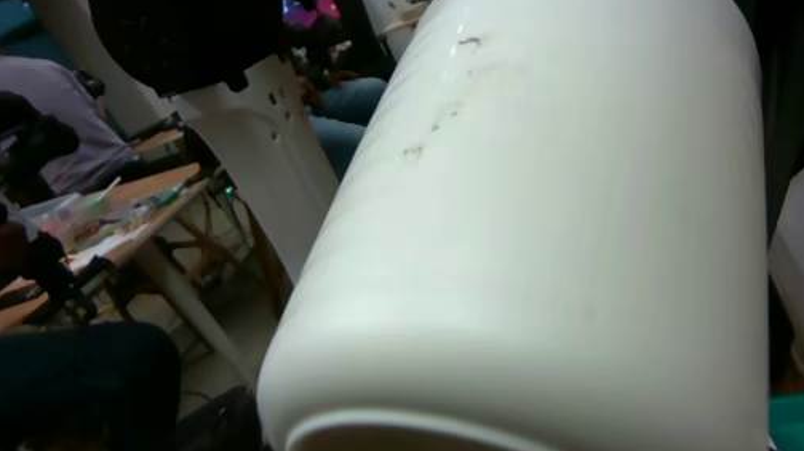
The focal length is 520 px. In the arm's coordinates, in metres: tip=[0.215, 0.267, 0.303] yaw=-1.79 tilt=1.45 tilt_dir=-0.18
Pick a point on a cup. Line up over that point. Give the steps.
Cup: pixel (537, 215)
Where the gripper would land: (451, 418)
Error right in the image ~ 0.025 m
Error up in the image ~ -0.019 m (measured parallel to the ground, though from here the point appears above the landing spot)
Image right, in the arm's axes = (cos(yaw), sin(yaw)) = (cos(-1.79), sin(-1.79)) = (-0.217, -0.976)
Image up, in the arm's axes = (-sin(yaw), cos(yaw)) = (0.976, -0.217)
Move = error right * image right + error up * image up = 0.025 * (-0.217, -0.976) + (-0.019) * (0.976, -0.217) = (-0.024, -0.020) m
Goal = tip + move = (0.215, 0.267) + (-0.024, -0.020) = (0.191, 0.247) m
Length of the move = sqrt((-0.024)**2 + (-0.020)**2) = 0.031 m
Lined up to begin with (within 0.02 m)? 0.031 >= 0.02, so no
